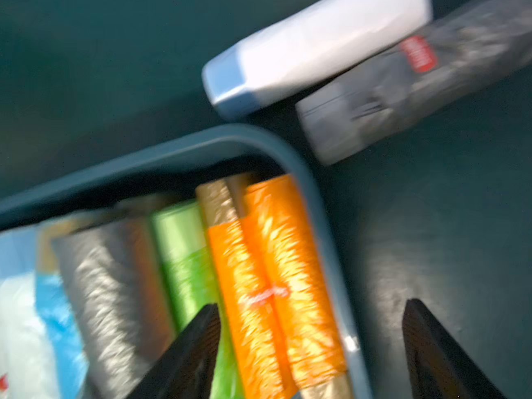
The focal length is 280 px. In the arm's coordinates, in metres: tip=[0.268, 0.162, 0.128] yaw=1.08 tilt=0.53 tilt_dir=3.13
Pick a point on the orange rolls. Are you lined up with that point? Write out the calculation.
Orange rolls: pixel (277, 287)
Going straight down, the gripper lands at: (334, 272)
Error right in the image ≈ -0.041 m
Error up in the image ≈ -0.022 m
Image right, in the arm's axes = (cos(yaw), sin(yaw)) = (cos(1.08), sin(1.08)) = (0.471, 0.882)
Image up, in the arm's axes = (-sin(yaw), cos(yaw)) = (-0.882, 0.471)
Move = error right × image right + error up × image up = -0.041 × (0.471, 0.882) + (-0.022) × (-0.882, 0.471) = (0.000, -0.047) m
Target = tip + move = (0.268, 0.162) + (0.000, -0.047) = (0.268, 0.115) m
Length of the move = √(0.000² + (-0.047)²) = 0.047 m
Lined up (within 0.02 m)? 0.047 ≥ 0.02, so no
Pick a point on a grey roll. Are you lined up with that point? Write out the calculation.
Grey roll: pixel (433, 66)
Going straight down, the gripper lands at: (334, 272)
Error right in the image ≈ 0.052 m
Error up in the image ≈ 0.107 m
Image right, in the arm's axes = (cos(yaw), sin(yaw)) = (cos(1.08), sin(1.08)) = (0.471, 0.882)
Image up, in the arm's axes = (-sin(yaw), cos(yaw)) = (-0.882, 0.471)
Move = error right × image right + error up × image up = 0.052 × (0.471, 0.882) + 0.107 × (-0.882, 0.471) = (-0.070, 0.096) m
Target = tip + move = (0.268, 0.162) + (-0.070, 0.096) = (0.198, 0.258) m
Length of the move = √((-0.070)² + 0.096²) = 0.119 m
Lined up (within 0.02 m)? 0.119 ≥ 0.02, so no
